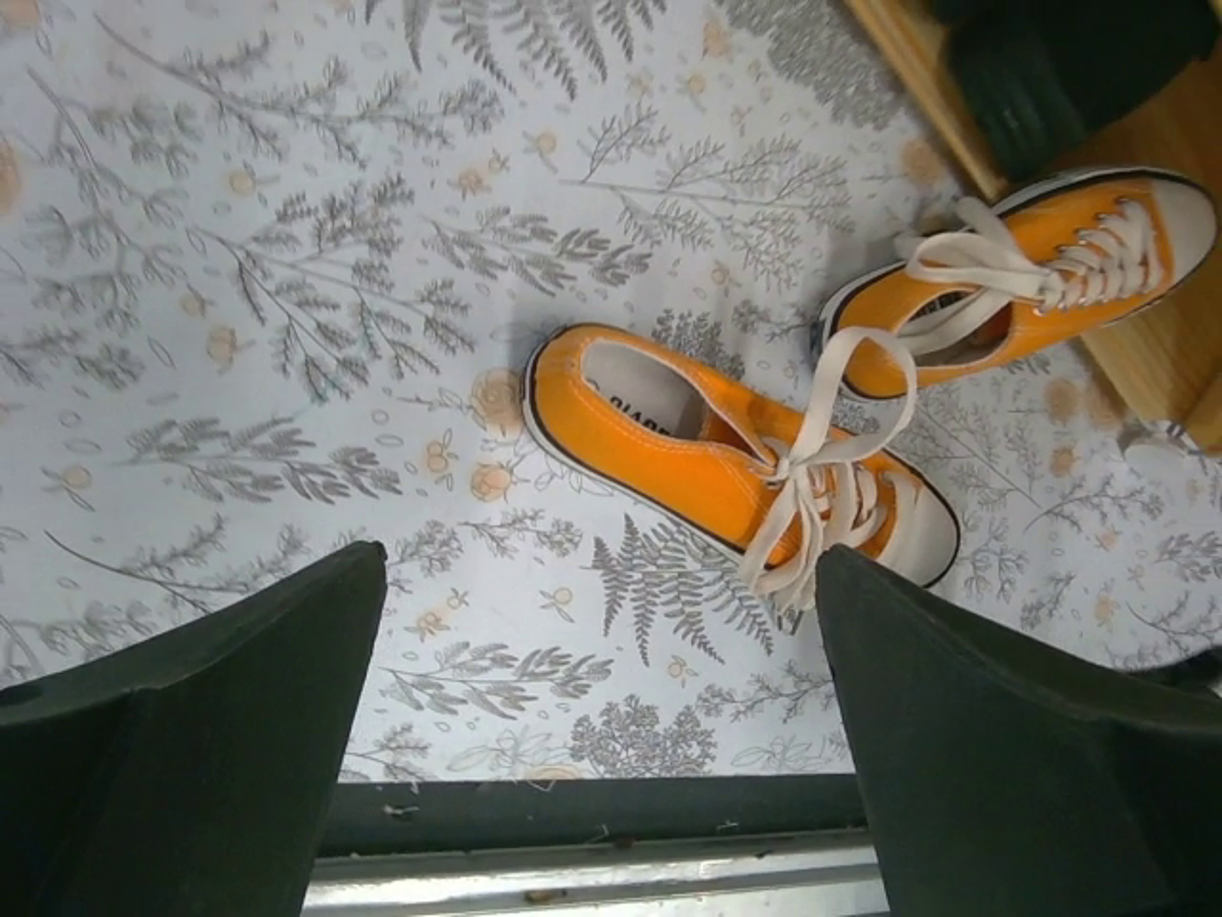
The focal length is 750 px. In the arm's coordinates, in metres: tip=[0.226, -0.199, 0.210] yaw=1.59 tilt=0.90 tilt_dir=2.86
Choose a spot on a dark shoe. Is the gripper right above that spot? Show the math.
Dark shoe: at (1045, 71)
Where the gripper would land: (448, 495)
Error right in the picture: about 0.282 m
Error up in the picture: about 0.209 m
Picture right, in the arm's axes = (cos(yaw), sin(yaw)) = (cos(1.59), sin(1.59)) = (-0.019, 1.000)
Picture up, in the arm's axes = (-sin(yaw), cos(yaw)) = (-1.000, -0.019)
Move = error right * picture right + error up * picture up = 0.282 * (-0.019, 1.000) + 0.209 * (-1.000, -0.019) = (-0.214, 0.278) m
New position = tip + move = (0.226, -0.199) + (-0.214, 0.278) = (0.012, 0.079) m
Distance to move = sqrt((-0.214)^2 + 0.278^2) = 0.351 m
Lined up (within 0.02 m)? 0.351 >= 0.02, so no
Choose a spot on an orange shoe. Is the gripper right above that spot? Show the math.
Orange shoe: at (1089, 247)
Where the gripper would land: (448, 495)
Error right in the picture: about 0.324 m
Error up in the picture: about 0.128 m
Picture right, in the arm's axes = (cos(yaw), sin(yaw)) = (cos(1.59), sin(1.59)) = (-0.019, 1.000)
Picture up, in the arm's axes = (-sin(yaw), cos(yaw)) = (-1.000, -0.019)
Move = error right * picture right + error up * picture up = 0.324 * (-0.019, 1.000) + 0.128 * (-1.000, -0.019) = (-0.134, 0.322) m
New position = tip + move = (0.226, -0.199) + (-0.134, 0.322) = (0.092, 0.123) m
Distance to move = sqrt((-0.134)^2 + 0.322^2) = 0.349 m
Lined up (within 0.02 m)? 0.349 >= 0.02, so no
